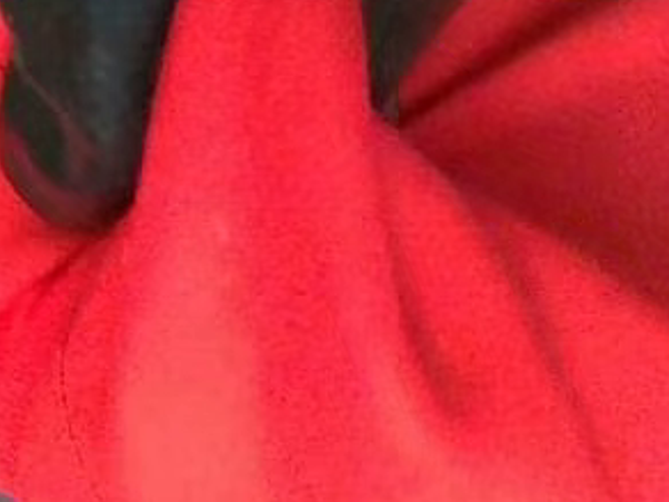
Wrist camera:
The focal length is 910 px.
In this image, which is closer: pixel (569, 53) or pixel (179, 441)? pixel (179, 441)
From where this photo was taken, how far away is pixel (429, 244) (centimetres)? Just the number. 6.9
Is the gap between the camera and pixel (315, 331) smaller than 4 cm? Nope.
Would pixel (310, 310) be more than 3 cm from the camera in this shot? Yep.
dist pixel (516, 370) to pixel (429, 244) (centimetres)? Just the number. 1.2
